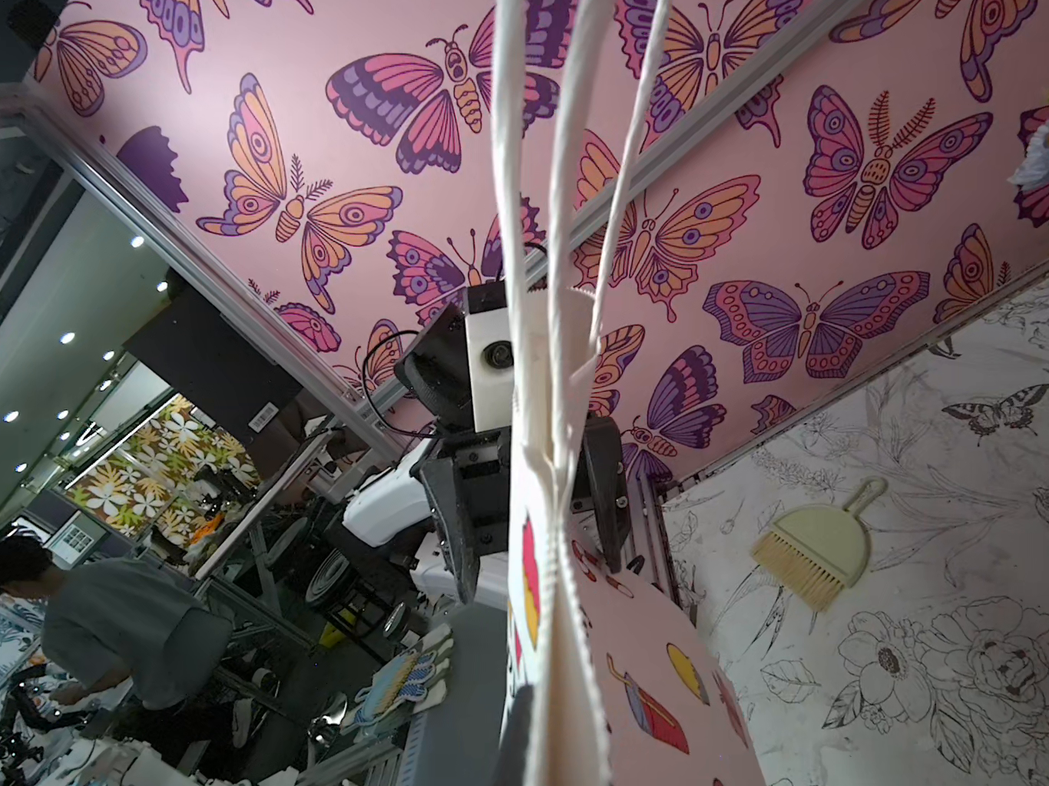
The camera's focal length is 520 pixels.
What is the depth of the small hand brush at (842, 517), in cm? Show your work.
Actual size ≈ 15.8 cm
Edges: (785, 585), (877, 477)
Apparent size = √((877 − 785)² + (585 − 477)²) = 142 px
Depth = focal length × actual size / apparent size = 520 × 15.8 / 142 = 57.9 cm
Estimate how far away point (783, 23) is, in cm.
57.4
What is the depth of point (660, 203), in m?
0.671
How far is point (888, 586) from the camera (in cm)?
51.0
